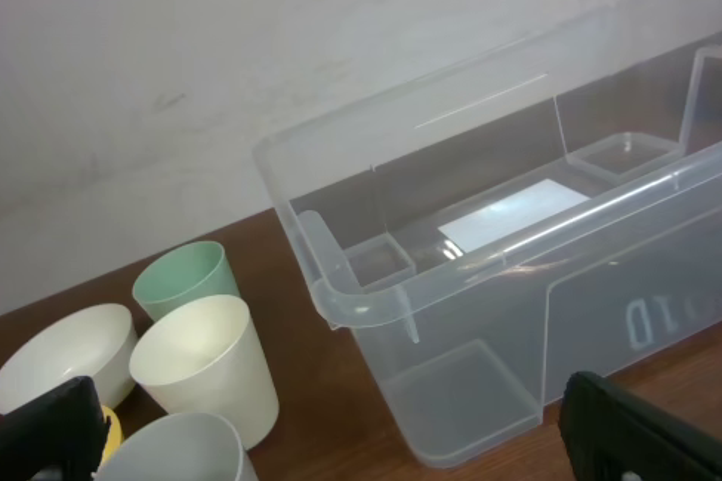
Moving the container at x=494, y=212 horizontally to reach the green cup: right or left?
left
camera frame: the location of the cream bowl at x=85, y=347 relative to the green cup at x=176, y=276, as left/right, up/down, forward/back distances? No need to be exact.
4 inches left; 3 inches down; 2 inches forward
Which direction in the image, down or up, should the cream bowl at x=85, y=347 be moved toward the container at x=494, y=212?
up
